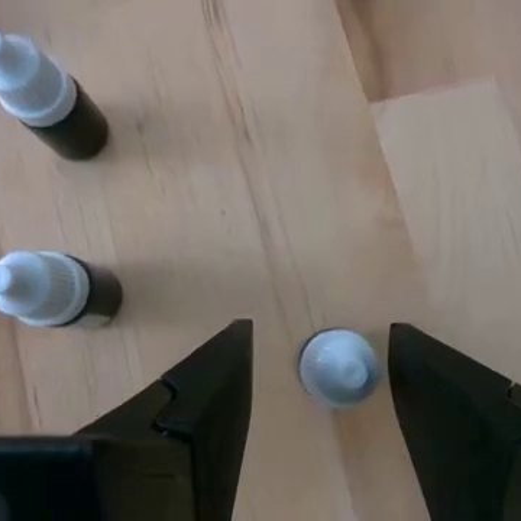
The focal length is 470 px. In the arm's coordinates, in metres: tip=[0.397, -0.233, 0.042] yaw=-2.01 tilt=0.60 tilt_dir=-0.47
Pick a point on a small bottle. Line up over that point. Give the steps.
Small bottle: pixel (47, 288)
Where the gripper would land: (330, 345)
Offset right in the picture ≈ -0.062 m
Offset up in the picture ≈ 0.010 m
Picture right, in the arm's axes = (cos(yaw), sin(yaw)) = (cos(-2.01), sin(-2.01)) = (-0.425, -0.905)
Picture up, in the arm's axes = (-sin(yaw), cos(yaw)) = (0.905, -0.425)
Move = offset right × picture right + offset up × picture up = -0.062 × (-0.425, -0.905) + 0.010 × (0.905, -0.425) = (0.035, 0.052) m
Target = tip + move = (0.397, -0.233) + (0.035, 0.052) = (0.432, -0.181) m
Distance to move = √(0.035² + 0.052²) = 0.063 m
Lined up to begin with (within 0.02 m)? 0.063 ≥ 0.02, so no
